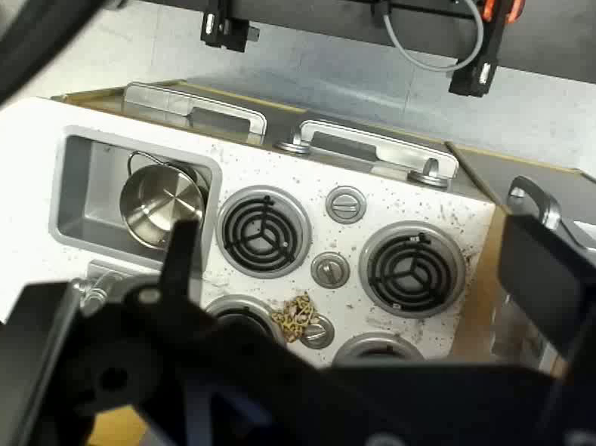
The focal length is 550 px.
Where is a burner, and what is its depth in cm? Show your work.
Pixel: (412, 263)
Opposite edges: (360, 269), (464, 269)
Apparent size = 464 - 360 = 104 px
True size ≈ 13.2 cm
Distance from the camera = focal length · true size / apparent size = 550 · 13.2 / 104 = 69.8 cm
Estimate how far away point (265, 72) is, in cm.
133.7
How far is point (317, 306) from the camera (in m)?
0.779
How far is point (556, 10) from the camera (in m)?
0.532
